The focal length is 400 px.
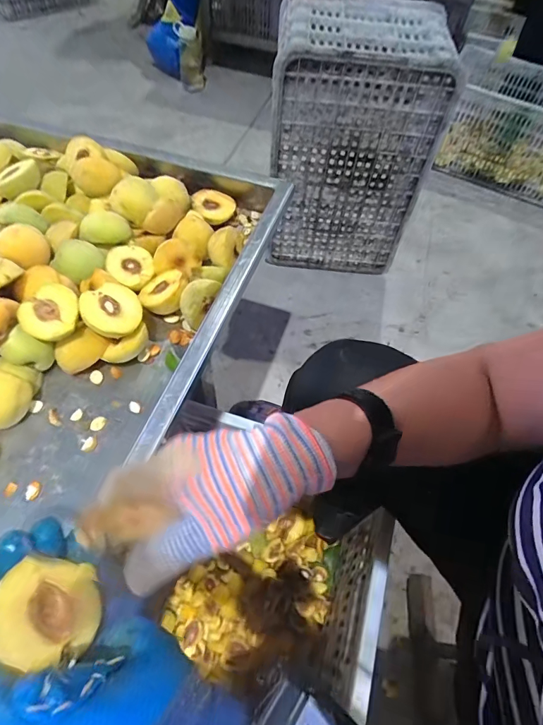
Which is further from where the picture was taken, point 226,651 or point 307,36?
point 307,36

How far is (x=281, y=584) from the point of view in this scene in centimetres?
63.7

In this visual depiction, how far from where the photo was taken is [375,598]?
0.440 metres

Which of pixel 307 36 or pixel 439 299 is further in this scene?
pixel 439 299

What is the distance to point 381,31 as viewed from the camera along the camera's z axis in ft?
2.586

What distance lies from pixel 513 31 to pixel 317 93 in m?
1.281

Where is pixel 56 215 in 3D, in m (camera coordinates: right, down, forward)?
(-0.275, -0.188, 0.509)

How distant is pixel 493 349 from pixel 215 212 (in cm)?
41.8

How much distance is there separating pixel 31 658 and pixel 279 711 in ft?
0.401

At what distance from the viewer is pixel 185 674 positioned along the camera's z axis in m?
0.211

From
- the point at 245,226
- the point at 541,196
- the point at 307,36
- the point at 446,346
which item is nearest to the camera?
the point at 245,226

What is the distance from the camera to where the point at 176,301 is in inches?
17.94

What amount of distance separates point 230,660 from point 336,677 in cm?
18.8

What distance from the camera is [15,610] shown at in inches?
7.96

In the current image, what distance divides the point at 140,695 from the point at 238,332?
2.655 ft

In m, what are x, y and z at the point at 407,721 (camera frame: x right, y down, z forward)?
(0.231, 0.610, 0.676)

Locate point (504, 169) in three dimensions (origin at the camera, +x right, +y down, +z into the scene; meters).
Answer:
(0.815, -0.676, 1.376)

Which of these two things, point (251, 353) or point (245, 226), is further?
point (251, 353)

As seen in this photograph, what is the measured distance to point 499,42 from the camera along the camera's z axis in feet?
4.713

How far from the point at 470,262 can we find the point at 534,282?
0.193 metres

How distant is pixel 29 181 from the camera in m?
0.545

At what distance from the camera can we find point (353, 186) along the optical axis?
2.964 ft

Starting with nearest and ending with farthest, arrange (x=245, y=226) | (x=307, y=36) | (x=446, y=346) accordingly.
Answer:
(x=245, y=226) → (x=307, y=36) → (x=446, y=346)
